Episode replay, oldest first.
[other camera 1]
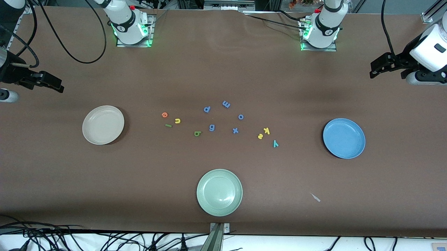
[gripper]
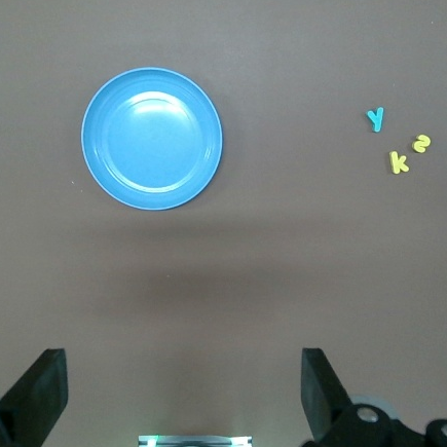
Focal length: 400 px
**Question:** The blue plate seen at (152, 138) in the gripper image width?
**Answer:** Looks like 19.9 cm.

